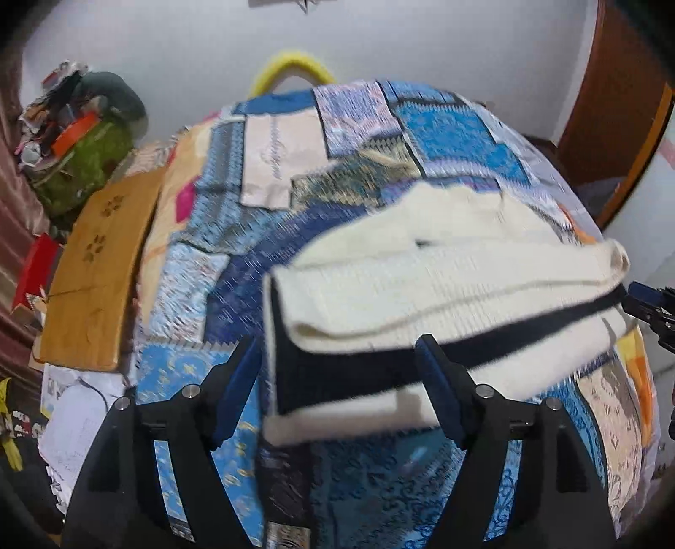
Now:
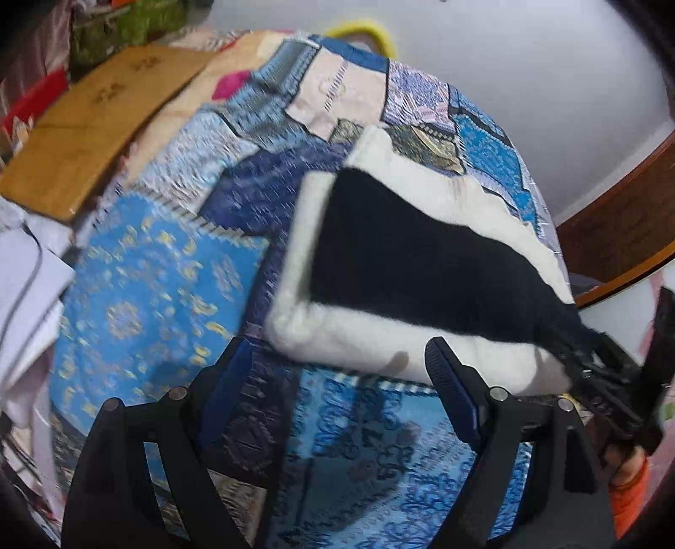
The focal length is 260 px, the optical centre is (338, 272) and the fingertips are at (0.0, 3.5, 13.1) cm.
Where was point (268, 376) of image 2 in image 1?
[287, 449]
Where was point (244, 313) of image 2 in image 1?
[259, 408]
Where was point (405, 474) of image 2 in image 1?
[408, 503]
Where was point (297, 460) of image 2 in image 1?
[321, 506]
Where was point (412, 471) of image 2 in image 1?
[414, 499]
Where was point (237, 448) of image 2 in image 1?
[281, 504]
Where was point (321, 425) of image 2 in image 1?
[333, 477]
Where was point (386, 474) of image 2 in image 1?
[391, 505]
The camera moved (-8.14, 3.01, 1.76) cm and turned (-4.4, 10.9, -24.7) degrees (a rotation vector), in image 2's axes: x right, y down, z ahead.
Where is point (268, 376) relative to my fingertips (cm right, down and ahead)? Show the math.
Match in image 1: (287, 449)
Lens distortion: too large to triangulate
Depth ≈ 14.5 cm
Right of the camera ≈ -4.2 cm
Down from the camera ≈ 6.3 cm
From the fingertips = (right, down, depth) − fingertips = (-4.2, 6.3, 14.5) − (0.0, 3.5, 13.1) = (-4.2, 2.8, 1.4) cm
If I closed now, would that point be between the fingertips? no
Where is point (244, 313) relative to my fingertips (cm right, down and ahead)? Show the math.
Match in image 1: (259, 408)
Lens distortion: too large to triangulate
Depth ≈ 16.6 cm
Right of the camera ≈ -6.4 cm
Down from the camera ≈ 2.8 cm
From the fingertips = (right, down, depth) − fingertips = (-6.4, 2.8, 16.6) − (0.0, 3.5, 13.1) = (-6.4, -0.7, 3.5) cm
If I closed now, would that point be between the fingertips? no
